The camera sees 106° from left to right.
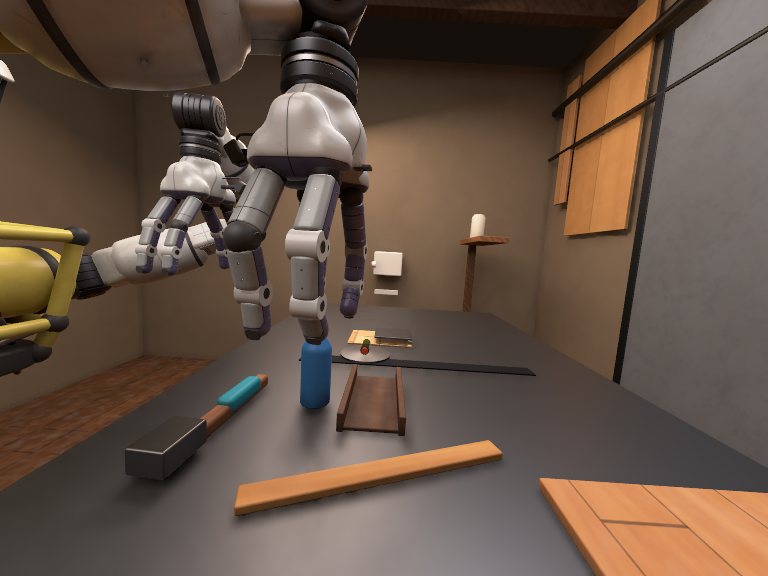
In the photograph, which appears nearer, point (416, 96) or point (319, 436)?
point (319, 436)

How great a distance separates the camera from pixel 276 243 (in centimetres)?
261.5

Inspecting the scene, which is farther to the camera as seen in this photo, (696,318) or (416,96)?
(416,96)

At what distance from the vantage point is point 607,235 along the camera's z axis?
1.835 metres

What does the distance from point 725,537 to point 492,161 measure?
2.633m

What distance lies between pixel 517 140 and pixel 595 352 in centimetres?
179.5

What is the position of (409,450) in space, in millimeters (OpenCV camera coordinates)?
(41, 261, 468)

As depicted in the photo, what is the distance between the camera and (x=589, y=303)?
1.960 metres

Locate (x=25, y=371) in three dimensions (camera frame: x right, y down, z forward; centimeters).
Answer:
(-227.2, 52.9, 184.7)

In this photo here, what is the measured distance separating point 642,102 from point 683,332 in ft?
3.977

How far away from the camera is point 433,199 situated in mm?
2551

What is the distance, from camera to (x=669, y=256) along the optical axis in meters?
1.349

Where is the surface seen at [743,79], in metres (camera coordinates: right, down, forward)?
(1.359, -0.788, 1.101)

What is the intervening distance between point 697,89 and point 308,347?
1934 millimetres

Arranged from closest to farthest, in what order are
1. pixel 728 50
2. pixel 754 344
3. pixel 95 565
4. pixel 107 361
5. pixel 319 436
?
pixel 95 565 → pixel 319 436 → pixel 754 344 → pixel 728 50 → pixel 107 361

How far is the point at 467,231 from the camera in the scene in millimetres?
2577

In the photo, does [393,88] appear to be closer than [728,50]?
No

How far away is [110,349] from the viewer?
2413 millimetres

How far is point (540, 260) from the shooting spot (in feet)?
8.510

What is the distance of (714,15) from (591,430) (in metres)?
1.844

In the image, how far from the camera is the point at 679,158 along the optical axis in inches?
52.36

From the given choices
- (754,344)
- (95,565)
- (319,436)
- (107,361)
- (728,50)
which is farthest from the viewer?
(107,361)

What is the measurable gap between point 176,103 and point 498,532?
0.931m
